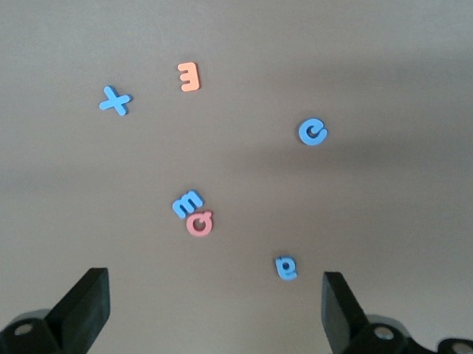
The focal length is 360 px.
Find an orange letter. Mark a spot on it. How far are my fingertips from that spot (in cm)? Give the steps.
Where the fingertips would meet: at (216, 289), depth: about 16.4 cm
Orange letter: at (189, 77), depth: about 41.9 cm
Ahead = object depth - fingertip depth = 41.9 - 16.4 = 25.5 cm
Right of the fingertips: about -4.6 cm
Down from the fingertips: about -14.8 cm
Total distance = sqrt(ahead^2 + right^2 + down^2) = sqrt(25.5^2 + (-4.6)^2 + (-14.8)^2) = 29.8 cm
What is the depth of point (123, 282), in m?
0.503
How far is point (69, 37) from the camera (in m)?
0.417
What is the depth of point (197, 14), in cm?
40.7
